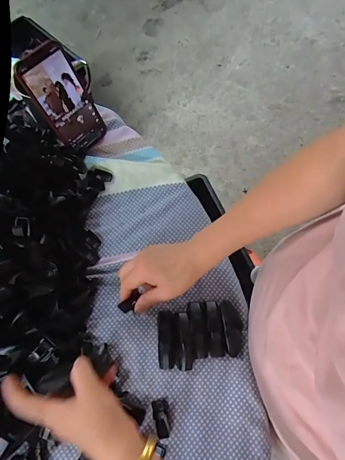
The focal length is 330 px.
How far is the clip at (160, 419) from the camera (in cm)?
40.8
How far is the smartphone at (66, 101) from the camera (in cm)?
50.6
